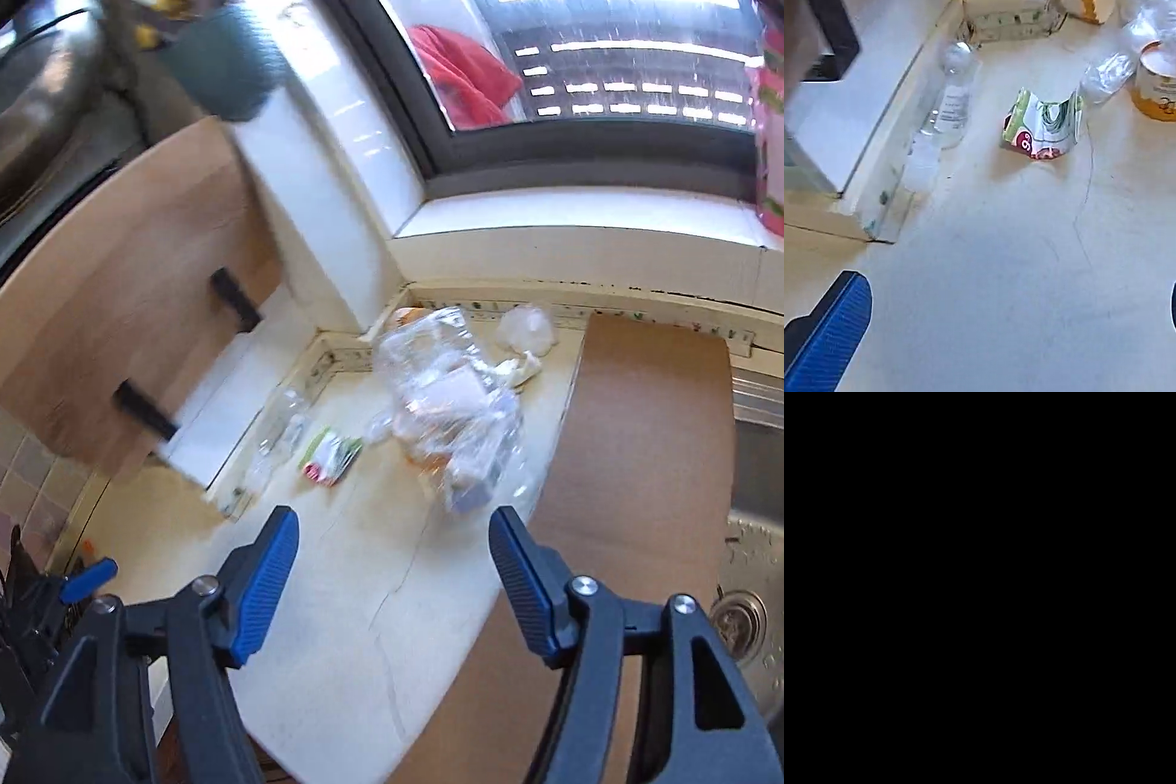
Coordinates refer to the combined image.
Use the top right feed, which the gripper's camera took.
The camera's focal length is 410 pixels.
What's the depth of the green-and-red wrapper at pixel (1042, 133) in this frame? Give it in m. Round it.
Around 0.33 metres.
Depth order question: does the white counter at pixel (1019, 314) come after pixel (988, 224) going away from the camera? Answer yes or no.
no
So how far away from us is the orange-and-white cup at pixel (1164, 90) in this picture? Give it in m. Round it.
It's 0.29 metres away.
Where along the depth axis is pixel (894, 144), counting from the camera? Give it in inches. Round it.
13 inches.
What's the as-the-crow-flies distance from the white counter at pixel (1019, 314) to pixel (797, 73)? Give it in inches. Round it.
Around 8 inches, point to point.
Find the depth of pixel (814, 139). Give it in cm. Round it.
It's roughly 25 centimetres from the lens.
